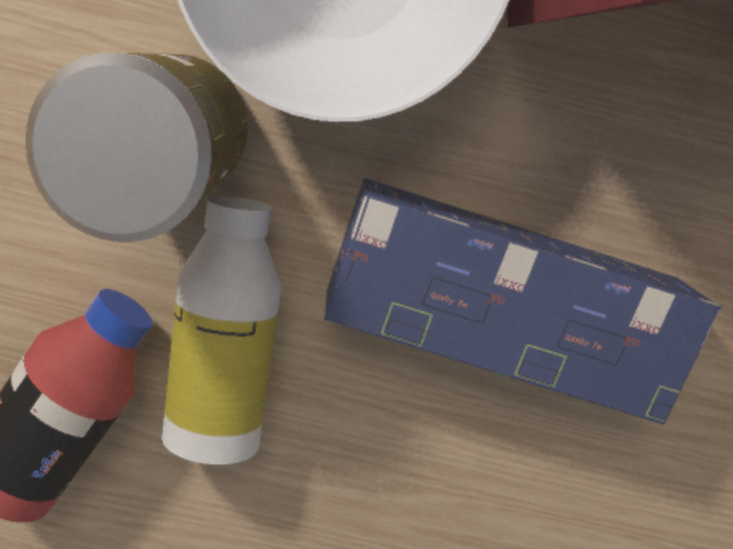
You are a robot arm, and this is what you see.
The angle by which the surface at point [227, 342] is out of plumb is 79°.
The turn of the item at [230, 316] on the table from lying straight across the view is 81°.
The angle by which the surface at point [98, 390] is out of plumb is 49°.
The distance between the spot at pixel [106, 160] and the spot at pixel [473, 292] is 16.9 cm.
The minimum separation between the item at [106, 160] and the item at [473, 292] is 5.9 cm.
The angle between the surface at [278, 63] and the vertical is 36°.
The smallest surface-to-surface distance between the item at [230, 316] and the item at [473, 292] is 2.2 cm.
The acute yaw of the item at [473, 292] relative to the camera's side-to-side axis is 18°.
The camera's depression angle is 76°.
